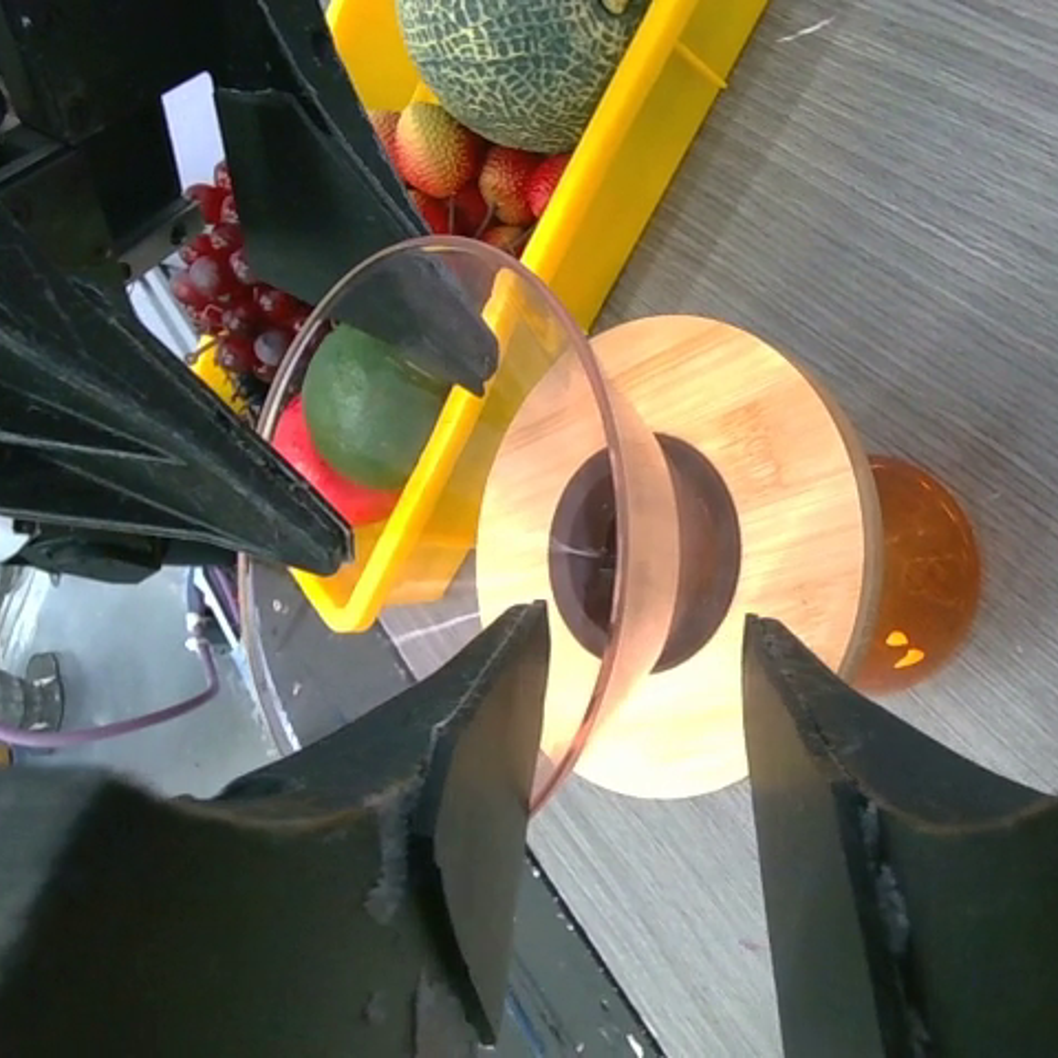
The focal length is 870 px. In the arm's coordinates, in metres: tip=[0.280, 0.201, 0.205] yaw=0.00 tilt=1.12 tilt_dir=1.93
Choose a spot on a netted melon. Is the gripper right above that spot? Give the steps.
Netted melon: at (519, 67)
Going straight down, the gripper lands at: (641, 632)
Offset right in the image ≈ -0.135 m
Offset up in the image ≈ 0.218 m
Image right, in the arm's axes = (cos(yaw), sin(yaw)) = (cos(0.00), sin(0.00)) = (1.000, 0.000)
Image up, in the arm's axes = (-sin(yaw), cos(yaw)) = (0.000, 1.000)
Move = offset right × image right + offset up × image up = -0.135 × (1.000, 0.000) + 0.218 × (0.000, 1.000) = (-0.135, 0.218) m
New position = tip + move = (0.280, 0.201) + (-0.135, 0.218) = (0.145, 0.419) m
Distance to move = √((-0.135)² + 0.218²) = 0.256 m
Lined up (within 0.02 m)? 0.256 ≥ 0.02, so no
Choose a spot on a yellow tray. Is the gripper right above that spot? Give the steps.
Yellow tray: at (686, 45)
Going straight down, the gripper lands at: (641, 632)
Offset right in the image ≈ -0.090 m (as if seen from straight overhead; perspective puts the point's pixel right of the landing spot)
Offset up in the image ≈ 0.237 m
Image right, in the arm's axes = (cos(yaw), sin(yaw)) = (cos(0.00), sin(0.00)) = (1.000, 0.000)
Image up, in the arm's axes = (-sin(yaw), cos(yaw)) = (0.000, 1.000)
Move = offset right × image right + offset up × image up = -0.090 × (1.000, 0.000) + 0.237 × (0.000, 1.000) = (-0.090, 0.237) m
New position = tip + move = (0.280, 0.201) + (-0.090, 0.237) = (0.190, 0.438) m
Distance to move = √((-0.090)² + 0.237²) = 0.254 m
Lined up (within 0.02 m)? 0.254 ≥ 0.02, so no
